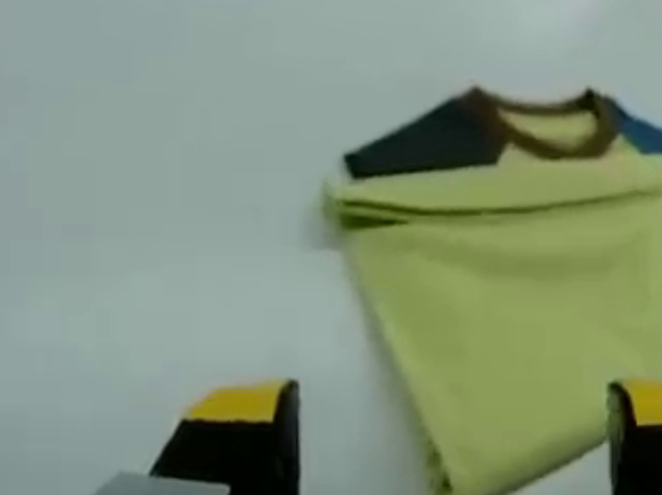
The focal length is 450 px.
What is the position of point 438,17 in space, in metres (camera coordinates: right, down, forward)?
(0.090, -0.208, 0.362)

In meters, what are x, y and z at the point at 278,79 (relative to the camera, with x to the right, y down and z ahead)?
(-0.039, -0.108, 0.283)

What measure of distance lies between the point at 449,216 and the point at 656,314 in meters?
0.142

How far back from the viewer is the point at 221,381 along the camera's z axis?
0.588 ft

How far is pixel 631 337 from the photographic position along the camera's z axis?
0.205 metres

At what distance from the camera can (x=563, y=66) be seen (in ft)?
1.162

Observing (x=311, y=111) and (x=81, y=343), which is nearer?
(x=81, y=343)

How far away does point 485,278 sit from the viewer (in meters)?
0.213

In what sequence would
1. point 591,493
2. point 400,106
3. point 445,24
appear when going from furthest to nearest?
point 445,24 → point 400,106 → point 591,493

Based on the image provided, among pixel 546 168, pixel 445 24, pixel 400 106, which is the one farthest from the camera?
pixel 445 24

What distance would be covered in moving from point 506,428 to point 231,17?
33.2 cm

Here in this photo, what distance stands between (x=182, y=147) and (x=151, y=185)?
0.101 feet

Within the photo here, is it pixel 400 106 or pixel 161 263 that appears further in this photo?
pixel 400 106

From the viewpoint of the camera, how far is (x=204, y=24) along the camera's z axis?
0.309m

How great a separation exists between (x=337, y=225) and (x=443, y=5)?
0.940 ft

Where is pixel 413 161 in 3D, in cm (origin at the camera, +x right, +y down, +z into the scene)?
(4.7, -4.9, 25.2)

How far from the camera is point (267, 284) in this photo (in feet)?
0.674

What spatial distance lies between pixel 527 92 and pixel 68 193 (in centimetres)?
33.3

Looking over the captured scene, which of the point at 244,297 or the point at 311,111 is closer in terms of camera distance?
the point at 244,297

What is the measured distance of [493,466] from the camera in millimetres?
160

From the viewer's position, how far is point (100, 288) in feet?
0.630

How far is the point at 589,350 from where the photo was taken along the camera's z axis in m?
0.199

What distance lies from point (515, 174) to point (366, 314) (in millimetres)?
129
